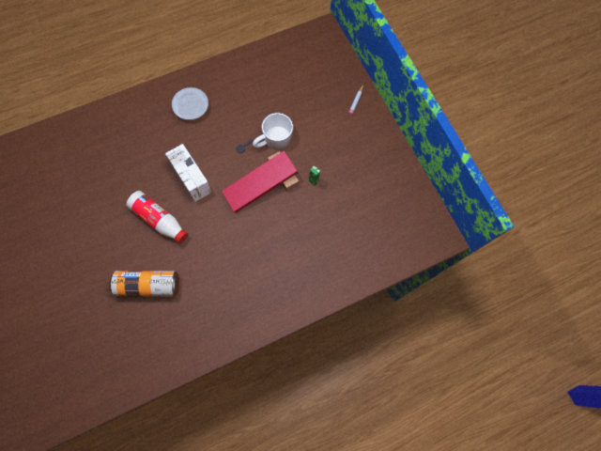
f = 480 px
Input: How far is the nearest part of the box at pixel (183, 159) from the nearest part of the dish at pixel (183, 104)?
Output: Approx. 3.4in
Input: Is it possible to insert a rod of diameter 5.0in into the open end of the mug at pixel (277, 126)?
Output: No
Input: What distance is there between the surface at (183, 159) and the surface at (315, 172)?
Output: Approx. 11.6in
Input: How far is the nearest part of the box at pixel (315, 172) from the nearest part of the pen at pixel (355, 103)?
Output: Approx. 7.6in
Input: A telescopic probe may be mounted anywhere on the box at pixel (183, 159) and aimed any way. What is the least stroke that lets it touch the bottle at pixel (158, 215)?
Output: Approx. 2.4in
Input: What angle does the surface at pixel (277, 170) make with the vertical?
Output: Approx. 77°
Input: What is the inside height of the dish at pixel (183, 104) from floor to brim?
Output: Approx. 0.7in
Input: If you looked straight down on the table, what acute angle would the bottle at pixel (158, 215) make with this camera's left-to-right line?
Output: Approx. 38°
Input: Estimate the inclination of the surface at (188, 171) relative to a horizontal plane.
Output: Approx. 0°
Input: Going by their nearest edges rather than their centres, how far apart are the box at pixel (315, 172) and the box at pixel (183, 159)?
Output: Approx. 8.9in
